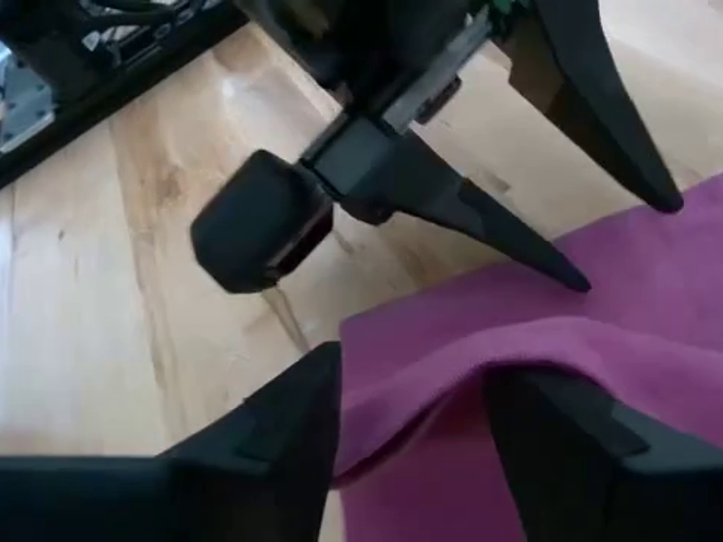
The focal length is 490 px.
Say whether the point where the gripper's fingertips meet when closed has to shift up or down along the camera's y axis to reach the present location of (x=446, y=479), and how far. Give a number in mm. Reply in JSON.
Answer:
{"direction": "down", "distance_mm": 44}

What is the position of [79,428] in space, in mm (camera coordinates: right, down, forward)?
(-130, 73, 226)

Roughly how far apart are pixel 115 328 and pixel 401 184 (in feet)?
0.594

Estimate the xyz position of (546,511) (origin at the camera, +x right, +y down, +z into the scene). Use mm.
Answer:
(30, 39, 77)

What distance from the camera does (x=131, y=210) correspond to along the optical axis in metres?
0.308

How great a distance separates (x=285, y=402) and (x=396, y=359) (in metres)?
0.113

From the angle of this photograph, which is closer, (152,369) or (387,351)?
(387,351)

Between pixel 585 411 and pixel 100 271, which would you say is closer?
pixel 585 411

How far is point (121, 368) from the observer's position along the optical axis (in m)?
0.237

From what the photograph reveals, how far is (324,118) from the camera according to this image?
0.282m

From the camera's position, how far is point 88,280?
28.6 cm

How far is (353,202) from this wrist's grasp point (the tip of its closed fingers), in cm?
6.5

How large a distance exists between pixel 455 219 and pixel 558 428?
0.094m

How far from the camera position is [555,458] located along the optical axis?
74 mm

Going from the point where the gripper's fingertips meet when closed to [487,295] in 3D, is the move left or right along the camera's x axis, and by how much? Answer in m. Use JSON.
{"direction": "right", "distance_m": 0.034}

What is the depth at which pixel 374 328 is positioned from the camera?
193 mm

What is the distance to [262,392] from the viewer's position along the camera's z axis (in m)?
0.076

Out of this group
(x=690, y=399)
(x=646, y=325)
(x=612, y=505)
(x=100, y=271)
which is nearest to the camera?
(x=612, y=505)

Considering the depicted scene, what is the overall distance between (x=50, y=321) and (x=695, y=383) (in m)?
0.305

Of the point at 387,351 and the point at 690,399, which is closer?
the point at 690,399

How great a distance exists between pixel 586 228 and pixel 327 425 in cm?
13.8

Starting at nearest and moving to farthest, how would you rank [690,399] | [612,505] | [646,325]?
[612,505] < [690,399] < [646,325]

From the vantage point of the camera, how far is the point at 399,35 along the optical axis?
0.143m

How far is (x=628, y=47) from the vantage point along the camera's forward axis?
227 mm

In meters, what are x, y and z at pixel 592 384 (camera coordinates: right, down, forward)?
(0.038, 0.019, 0.078)

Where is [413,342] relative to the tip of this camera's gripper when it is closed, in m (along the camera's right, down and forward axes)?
(0.006, 0.007, 0.074)

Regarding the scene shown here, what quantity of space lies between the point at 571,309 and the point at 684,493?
0.125 meters
